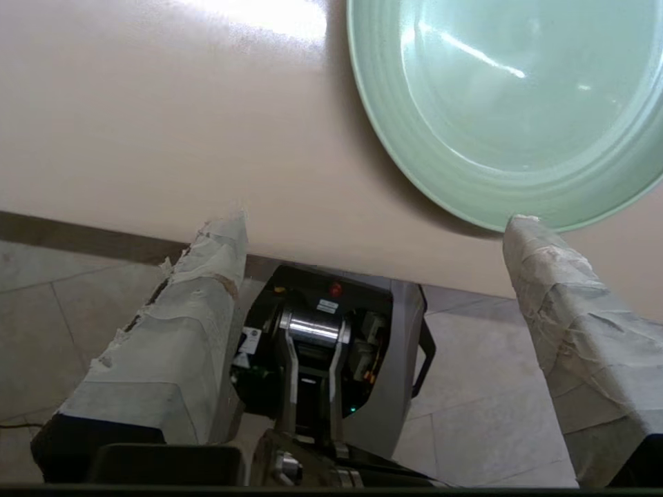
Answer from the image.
Query: From the viewpoint of this shot, is the plate at (546, 104) under 5 inches away? Write 1 for yes and 0 for no.
Result: 0
Query: I'm checking: the surface at (180, 214) further than 5 inches from the camera? Write 1 for yes and 0 for no.
Result: 1
Query: The surface at (110, 201) — depth? A rough figure will do.
Result: 8 inches
Query: What's the distance from my viewpoint to the surface at (300, 210)? A rough figure will do.
Result: 9 inches
Query: From the camera, how far is the surface at (322, 352)? A rough figure will do.
Result: 38 inches
